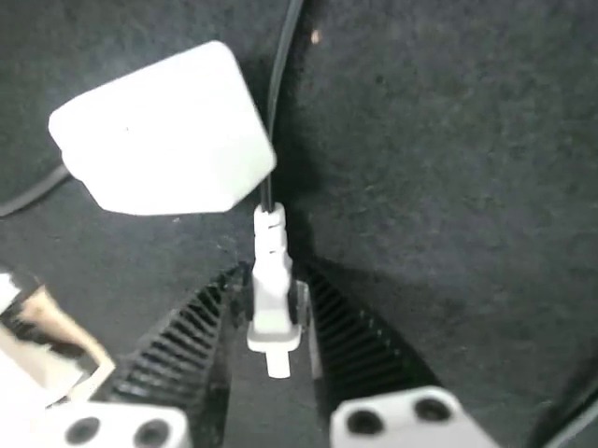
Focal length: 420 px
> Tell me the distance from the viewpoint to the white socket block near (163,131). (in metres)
about 0.08 metres
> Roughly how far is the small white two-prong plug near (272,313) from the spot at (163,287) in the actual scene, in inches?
about 2 inches
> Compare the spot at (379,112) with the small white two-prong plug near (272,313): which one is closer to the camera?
the spot at (379,112)
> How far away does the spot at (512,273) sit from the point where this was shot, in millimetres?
about 106 millimetres
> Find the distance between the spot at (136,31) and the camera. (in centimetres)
about 10 centimetres
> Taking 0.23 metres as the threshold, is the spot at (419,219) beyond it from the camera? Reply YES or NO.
NO
